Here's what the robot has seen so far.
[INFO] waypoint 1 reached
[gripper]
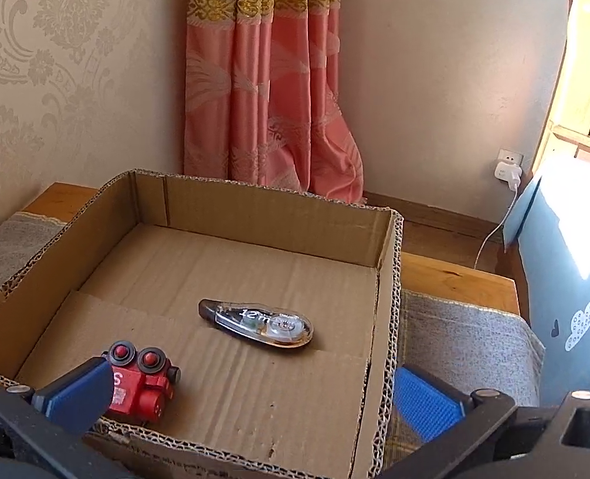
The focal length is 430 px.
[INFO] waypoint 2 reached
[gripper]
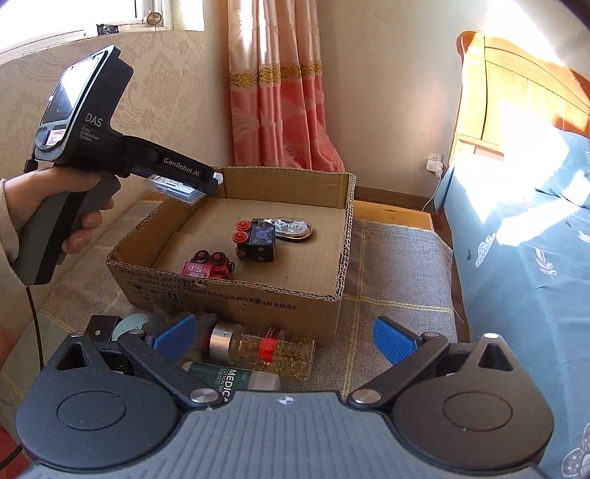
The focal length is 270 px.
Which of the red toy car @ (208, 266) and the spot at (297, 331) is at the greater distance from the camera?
The more distant is the red toy car @ (208, 266).

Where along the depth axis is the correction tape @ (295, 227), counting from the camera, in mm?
Its depth is about 369 millimetres.

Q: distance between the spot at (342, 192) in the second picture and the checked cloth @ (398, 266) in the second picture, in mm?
My estimate is 144 millimetres.

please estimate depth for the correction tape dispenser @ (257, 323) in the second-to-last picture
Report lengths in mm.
Close to 306 millimetres.

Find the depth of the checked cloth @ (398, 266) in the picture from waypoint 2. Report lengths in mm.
Depth: 349 millimetres.

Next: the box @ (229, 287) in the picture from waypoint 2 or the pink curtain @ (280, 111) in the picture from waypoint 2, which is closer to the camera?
It's the box.

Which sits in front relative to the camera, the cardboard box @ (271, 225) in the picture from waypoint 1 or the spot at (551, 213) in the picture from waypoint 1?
the cardboard box @ (271, 225) in the picture from waypoint 1

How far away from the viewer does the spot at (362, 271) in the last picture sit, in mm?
It's roughly 343 millimetres from the lens.

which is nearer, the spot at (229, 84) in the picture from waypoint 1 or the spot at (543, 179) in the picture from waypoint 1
Should be the spot at (229, 84) in the picture from waypoint 1.

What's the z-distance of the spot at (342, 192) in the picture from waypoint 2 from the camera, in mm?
About 414 millimetres from the camera.

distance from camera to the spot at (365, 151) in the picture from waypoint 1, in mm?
Roughly 1417 millimetres.

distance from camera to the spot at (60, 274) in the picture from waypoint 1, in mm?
Close to 305 millimetres.

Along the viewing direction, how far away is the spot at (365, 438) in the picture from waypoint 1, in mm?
Close to 219 millimetres.

